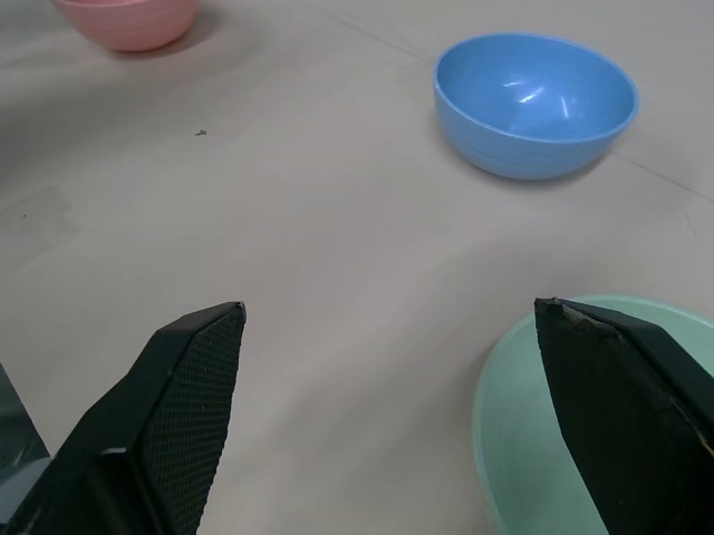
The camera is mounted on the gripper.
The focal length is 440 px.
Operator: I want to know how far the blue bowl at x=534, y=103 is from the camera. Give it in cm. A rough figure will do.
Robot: It's about 31cm away.
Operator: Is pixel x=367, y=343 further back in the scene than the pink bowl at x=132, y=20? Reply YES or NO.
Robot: NO
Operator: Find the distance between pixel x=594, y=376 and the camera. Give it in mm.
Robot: 76mm, roughly.
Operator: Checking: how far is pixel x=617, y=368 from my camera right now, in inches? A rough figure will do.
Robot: 3in or so.
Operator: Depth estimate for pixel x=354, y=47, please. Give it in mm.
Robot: Its depth is about 417mm.
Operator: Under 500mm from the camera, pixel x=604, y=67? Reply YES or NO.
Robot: YES
